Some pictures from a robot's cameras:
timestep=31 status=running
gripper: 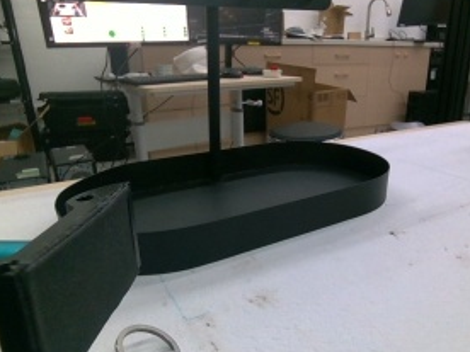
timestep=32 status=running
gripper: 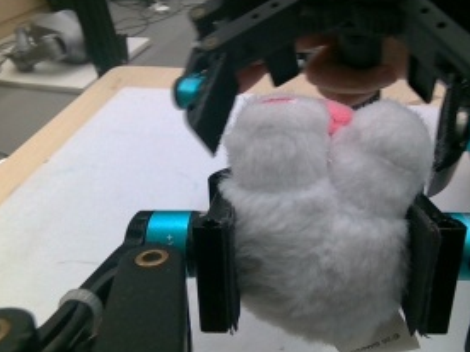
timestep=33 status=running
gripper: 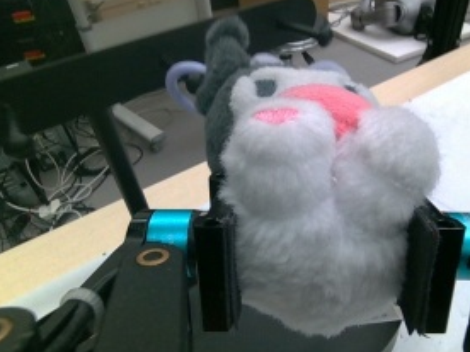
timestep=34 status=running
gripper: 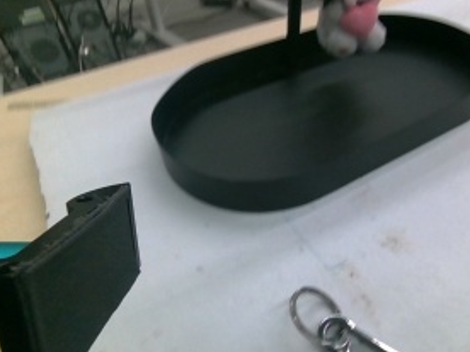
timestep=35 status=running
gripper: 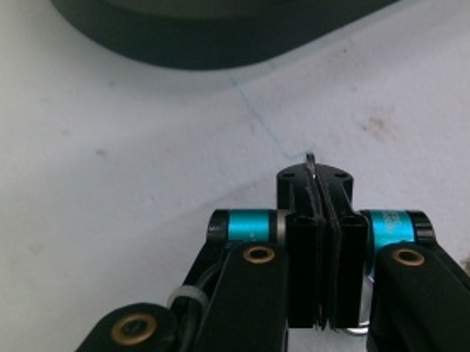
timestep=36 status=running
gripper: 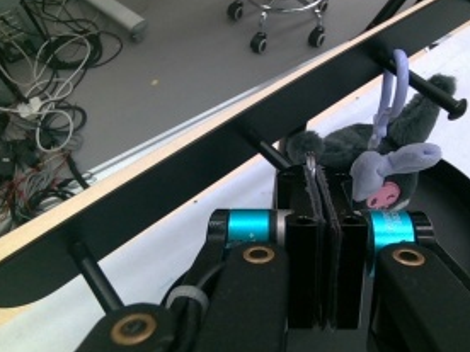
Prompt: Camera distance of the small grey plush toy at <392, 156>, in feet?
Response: 0.6 feet.

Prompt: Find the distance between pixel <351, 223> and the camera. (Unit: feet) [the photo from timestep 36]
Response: 0.3 feet.

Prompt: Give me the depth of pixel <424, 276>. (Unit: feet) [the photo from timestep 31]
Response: 0.7 feet.

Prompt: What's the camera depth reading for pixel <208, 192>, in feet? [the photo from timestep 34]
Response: 0.8 feet.

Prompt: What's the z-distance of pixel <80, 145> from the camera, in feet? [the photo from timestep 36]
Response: 4.0 feet.

